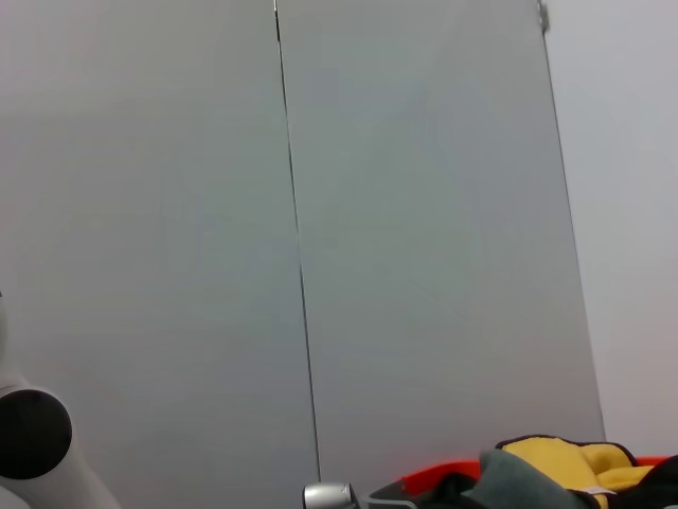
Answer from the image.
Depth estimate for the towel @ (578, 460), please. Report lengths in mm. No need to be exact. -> 628 mm.
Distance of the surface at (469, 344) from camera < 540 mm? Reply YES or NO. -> NO.
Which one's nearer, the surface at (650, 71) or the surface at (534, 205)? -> The surface at (650, 71).
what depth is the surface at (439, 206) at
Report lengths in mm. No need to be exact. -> 850 mm.
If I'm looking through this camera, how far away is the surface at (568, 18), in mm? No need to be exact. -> 877 mm.
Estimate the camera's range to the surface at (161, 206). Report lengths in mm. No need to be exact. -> 773 mm.
